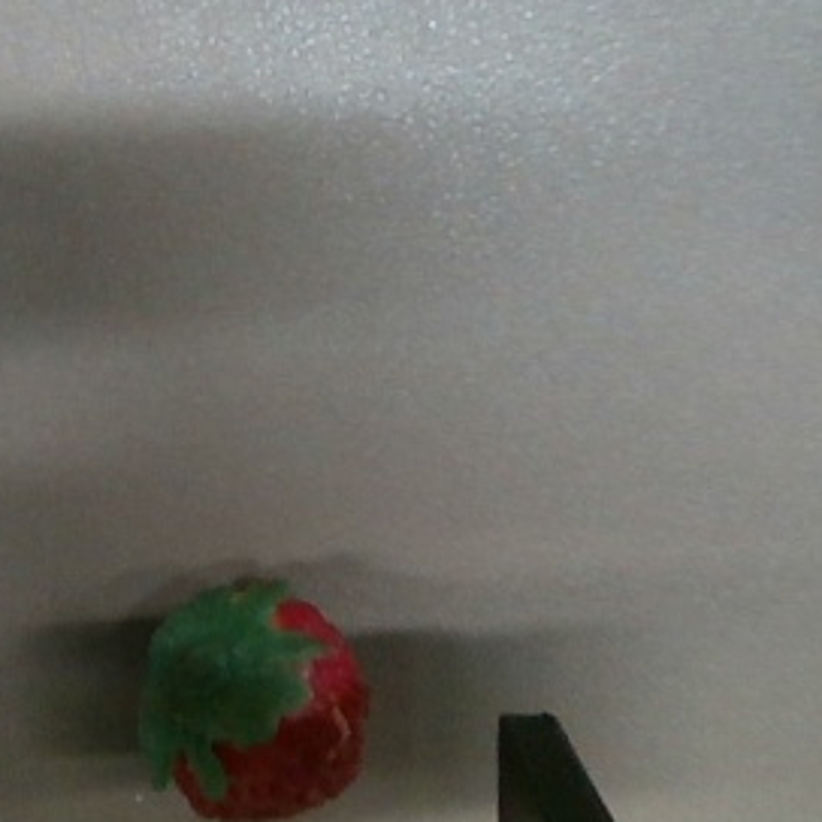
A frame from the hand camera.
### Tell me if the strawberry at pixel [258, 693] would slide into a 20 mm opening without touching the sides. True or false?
False

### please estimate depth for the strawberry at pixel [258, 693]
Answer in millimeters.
It's about 153 mm away.

